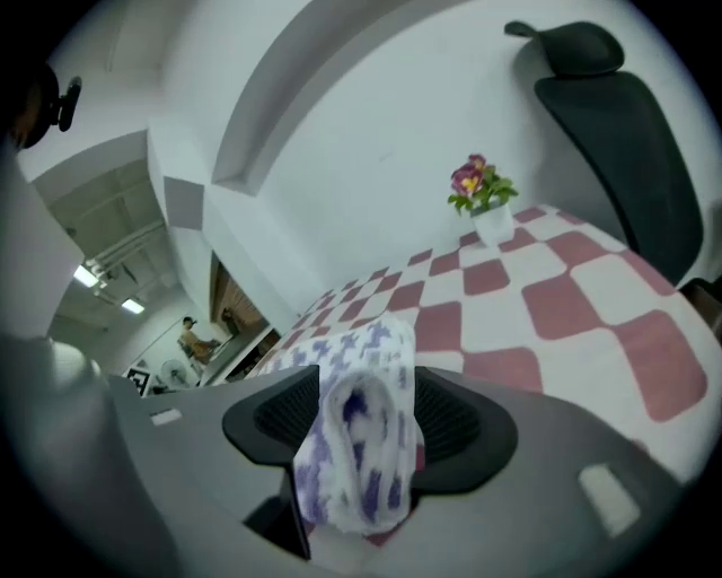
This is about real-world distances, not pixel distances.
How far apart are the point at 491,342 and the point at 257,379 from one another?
188 millimetres

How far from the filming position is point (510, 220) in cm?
21.9

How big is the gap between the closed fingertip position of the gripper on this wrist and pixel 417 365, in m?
0.10

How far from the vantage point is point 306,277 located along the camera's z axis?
790 millimetres

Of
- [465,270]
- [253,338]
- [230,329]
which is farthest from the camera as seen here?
[230,329]

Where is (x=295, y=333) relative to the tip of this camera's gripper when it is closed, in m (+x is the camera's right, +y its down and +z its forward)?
(-0.204, 0.098, 0.397)

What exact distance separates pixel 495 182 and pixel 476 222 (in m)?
0.07

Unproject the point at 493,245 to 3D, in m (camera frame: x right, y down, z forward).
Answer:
(0.238, -0.073, 0.258)

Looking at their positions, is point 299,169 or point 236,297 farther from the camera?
point 236,297

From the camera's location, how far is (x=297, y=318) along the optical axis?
2.388 ft

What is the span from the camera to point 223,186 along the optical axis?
1.923 ft

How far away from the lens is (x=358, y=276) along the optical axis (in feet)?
2.17

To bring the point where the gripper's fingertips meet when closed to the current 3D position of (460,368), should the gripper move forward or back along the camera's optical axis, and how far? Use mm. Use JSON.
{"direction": "forward", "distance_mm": 27}

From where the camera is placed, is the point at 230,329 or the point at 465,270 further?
the point at 230,329

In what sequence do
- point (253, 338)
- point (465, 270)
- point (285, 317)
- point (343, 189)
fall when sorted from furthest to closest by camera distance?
point (253, 338) → point (285, 317) → point (343, 189) → point (465, 270)

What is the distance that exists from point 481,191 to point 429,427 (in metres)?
0.31

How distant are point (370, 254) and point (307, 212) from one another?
11.47 inches

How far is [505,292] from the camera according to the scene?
167mm

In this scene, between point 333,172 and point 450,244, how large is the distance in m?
0.41

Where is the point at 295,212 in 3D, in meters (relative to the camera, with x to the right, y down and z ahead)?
(-0.268, -0.292, 0.625)

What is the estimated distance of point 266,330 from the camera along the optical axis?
3.853ft

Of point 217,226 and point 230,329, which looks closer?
point 217,226

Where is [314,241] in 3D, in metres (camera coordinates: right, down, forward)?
(-0.194, -0.182, 0.666)

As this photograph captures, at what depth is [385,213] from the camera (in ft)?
1.59

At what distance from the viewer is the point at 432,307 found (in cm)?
23.6

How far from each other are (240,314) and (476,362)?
2446 millimetres

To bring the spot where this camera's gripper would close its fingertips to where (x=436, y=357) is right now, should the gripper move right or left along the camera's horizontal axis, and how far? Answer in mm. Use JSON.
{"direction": "right", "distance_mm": 85}
